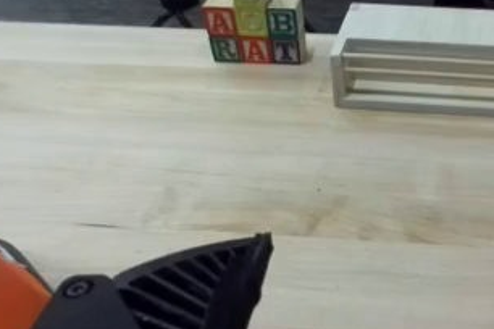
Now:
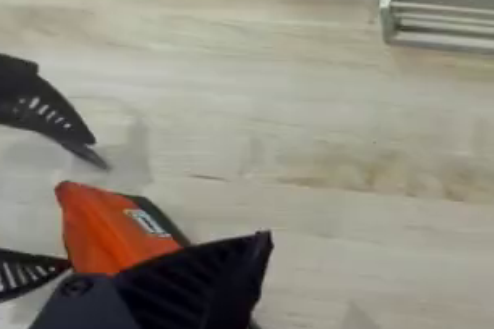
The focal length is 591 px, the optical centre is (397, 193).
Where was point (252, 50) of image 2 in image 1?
[184, 113]
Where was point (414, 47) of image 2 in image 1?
[368, 109]
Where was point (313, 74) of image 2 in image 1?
[252, 132]
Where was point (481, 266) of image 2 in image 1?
[459, 313]
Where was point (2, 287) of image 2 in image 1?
out of view
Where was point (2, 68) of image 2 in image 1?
out of view
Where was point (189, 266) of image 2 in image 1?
on the gripper
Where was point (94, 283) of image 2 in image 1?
on the gripper
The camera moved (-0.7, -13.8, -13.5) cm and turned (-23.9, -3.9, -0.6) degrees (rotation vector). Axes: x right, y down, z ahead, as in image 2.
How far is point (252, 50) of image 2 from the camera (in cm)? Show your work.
In image 1: (184, 113)
Lens distortion: small
With the camera's turn undone = (184, 113) rotated by (23.9, 3.9, 0.6) degrees = (201, -168)
Disparity in y = -168 - 50 = -218 px
Pixels from centre = -168 - 193 = -361 px
Depth = (focal length × move down - pixels from centre × move ahead) / disparity = (591 × (-13.8) - (-361) × (-13.5)) / (-218) = (-8155.8 - 4873.5) / (-218) = -13029.3 / (-218) = 59.8 cm
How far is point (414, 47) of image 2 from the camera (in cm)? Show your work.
In image 1: (368, 109)
Lens distortion: small
With the camera's turn undone = (368, 109) rotated by (23.9, 3.9, 0.6) degrees = (410, -176)
Disparity in y = -176 - 47 = -223 px
Pixels from centre = -176 - 193 = -369 px
Depth = (focal length × move down - pixels from centre × move ahead) / disparity = (591 × (-13.8) - (-369) × (-13.5)) / (-223) = (-8155.8 - 4981.5) / (-223) = -13137.3 / (-223) = 58.9 cm
